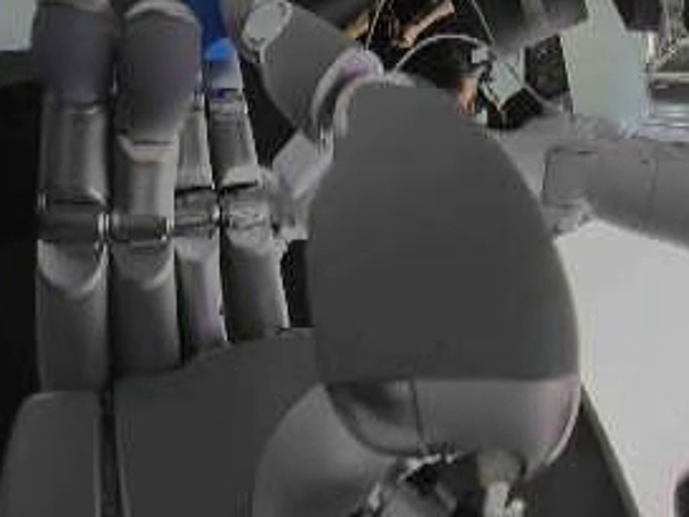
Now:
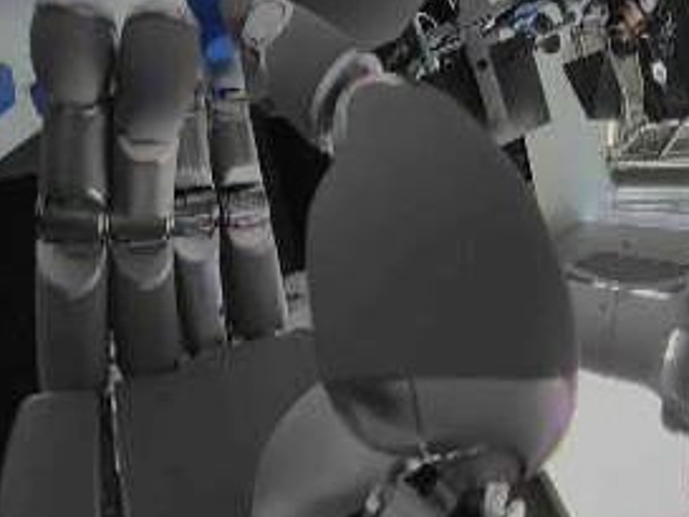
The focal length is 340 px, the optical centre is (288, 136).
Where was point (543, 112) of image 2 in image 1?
[581, 10]
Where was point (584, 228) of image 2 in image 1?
[621, 133]
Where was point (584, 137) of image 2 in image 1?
[623, 39]
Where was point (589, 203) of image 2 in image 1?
[627, 109]
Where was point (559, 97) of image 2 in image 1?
out of view
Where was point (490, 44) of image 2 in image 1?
out of view
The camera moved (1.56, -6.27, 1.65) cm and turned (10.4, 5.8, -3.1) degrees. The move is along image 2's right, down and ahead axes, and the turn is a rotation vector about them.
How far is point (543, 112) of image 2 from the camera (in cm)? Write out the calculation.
Match in image 1: (581, 10)
Lens distortion: too large to triangulate
Depth by eye ≈ 104.1 cm
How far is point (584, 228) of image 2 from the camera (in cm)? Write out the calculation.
Match in image 1: (621, 133)
Lens distortion: too large to triangulate
Depth by eye ≈ 246.0 cm
